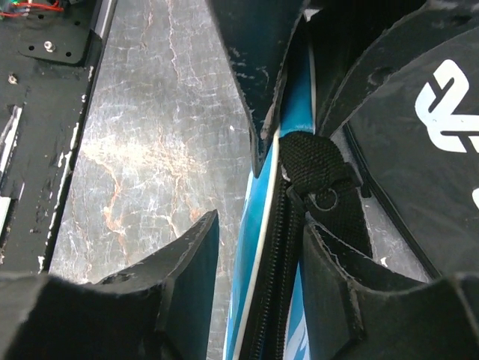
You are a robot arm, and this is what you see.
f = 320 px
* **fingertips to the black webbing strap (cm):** 5
